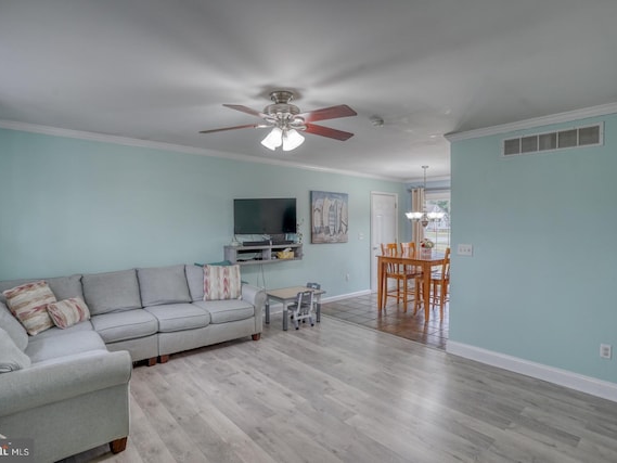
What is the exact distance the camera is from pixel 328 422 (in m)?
2.42

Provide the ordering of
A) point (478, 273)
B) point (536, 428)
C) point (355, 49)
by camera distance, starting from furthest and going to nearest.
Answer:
point (478, 273) > point (536, 428) > point (355, 49)

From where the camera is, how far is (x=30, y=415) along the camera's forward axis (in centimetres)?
182

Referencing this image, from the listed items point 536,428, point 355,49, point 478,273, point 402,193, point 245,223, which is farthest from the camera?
point 402,193

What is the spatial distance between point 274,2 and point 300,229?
4.29 metres

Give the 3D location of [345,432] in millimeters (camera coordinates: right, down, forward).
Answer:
(251, 1374, 2311)

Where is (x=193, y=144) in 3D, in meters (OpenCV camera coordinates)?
(-1.46, -1.10, 4.26)

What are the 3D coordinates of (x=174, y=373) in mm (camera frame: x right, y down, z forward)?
(-1286, 1357, 3210)

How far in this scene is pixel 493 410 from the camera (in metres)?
2.61

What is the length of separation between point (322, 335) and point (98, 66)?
3580 mm

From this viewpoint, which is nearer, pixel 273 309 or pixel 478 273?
pixel 478 273

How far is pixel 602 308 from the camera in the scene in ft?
9.49

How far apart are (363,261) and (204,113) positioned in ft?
15.0

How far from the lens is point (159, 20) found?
162 centimetres

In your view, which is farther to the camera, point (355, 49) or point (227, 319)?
point (227, 319)

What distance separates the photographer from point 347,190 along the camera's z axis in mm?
6386

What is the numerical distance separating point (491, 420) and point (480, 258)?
1656 mm

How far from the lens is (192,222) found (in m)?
4.49

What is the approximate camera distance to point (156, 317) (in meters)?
3.45

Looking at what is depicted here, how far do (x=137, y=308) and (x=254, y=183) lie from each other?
2347mm

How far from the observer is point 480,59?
2025 millimetres

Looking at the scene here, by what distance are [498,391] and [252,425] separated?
2.09 metres

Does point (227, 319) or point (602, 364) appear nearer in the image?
point (602, 364)
